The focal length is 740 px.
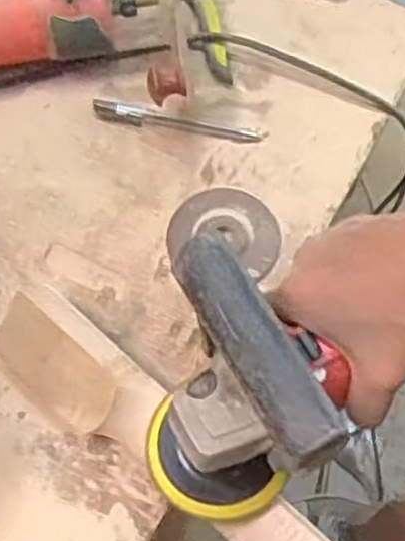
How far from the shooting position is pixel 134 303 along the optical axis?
582 mm

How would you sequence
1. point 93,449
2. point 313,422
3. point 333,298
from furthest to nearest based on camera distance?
point 93,449 → point 333,298 → point 313,422

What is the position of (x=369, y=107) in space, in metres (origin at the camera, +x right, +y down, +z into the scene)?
(0.143, -0.139, 0.634)

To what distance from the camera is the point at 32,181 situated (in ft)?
2.036

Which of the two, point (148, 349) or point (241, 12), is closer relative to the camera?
point (148, 349)

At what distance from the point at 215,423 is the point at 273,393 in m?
0.087

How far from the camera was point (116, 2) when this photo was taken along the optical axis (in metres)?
0.622

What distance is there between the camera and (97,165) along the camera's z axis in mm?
621

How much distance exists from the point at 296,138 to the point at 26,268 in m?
0.249

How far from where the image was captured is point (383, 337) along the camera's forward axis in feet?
1.274

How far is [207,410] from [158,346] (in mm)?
156

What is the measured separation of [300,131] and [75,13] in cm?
20.6

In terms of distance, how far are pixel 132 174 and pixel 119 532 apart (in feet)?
0.928

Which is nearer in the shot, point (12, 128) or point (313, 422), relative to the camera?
point (313, 422)

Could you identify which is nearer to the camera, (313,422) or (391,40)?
(313,422)

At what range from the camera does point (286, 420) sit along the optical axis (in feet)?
1.092

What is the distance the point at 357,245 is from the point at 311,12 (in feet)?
1.129

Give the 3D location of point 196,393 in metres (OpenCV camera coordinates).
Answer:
(-0.003, 0.071, 0.424)

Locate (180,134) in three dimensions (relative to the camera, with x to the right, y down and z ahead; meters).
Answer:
(-0.018, -0.115, 0.635)

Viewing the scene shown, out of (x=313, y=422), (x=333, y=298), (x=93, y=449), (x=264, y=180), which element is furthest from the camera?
(x=264, y=180)

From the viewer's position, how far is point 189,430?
1.374 ft

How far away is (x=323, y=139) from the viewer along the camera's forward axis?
63.2 centimetres

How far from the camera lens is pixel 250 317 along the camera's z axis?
1.161 ft
